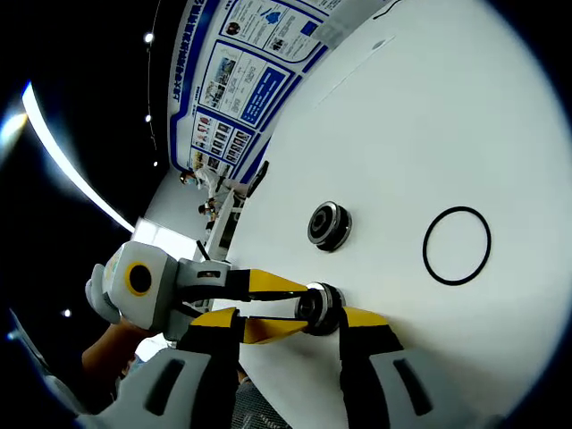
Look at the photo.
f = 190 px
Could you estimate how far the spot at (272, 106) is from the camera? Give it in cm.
225.3 cm or so.

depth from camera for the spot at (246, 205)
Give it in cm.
It's 71.6 cm away.

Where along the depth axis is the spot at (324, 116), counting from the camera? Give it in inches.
Approximately 13.1 in.

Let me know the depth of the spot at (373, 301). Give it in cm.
The spot at (373, 301) sits about 10.7 cm away.

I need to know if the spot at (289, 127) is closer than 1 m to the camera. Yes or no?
Yes.

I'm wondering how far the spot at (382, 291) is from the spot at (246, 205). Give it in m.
That's roughly 0.661 m.

